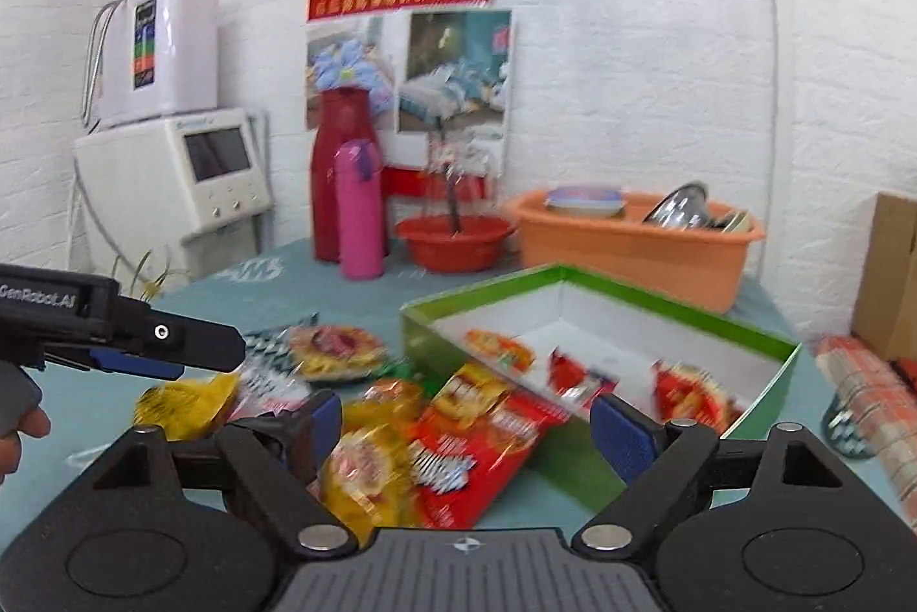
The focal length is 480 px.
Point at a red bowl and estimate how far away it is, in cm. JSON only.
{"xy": [456, 241], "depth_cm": 67.6}
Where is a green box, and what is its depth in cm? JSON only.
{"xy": [764, 371], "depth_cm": 35.2}
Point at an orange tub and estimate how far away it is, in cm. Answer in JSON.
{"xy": [634, 244], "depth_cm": 51.1}
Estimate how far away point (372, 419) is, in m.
0.27
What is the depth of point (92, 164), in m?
0.80
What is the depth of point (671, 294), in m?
0.53
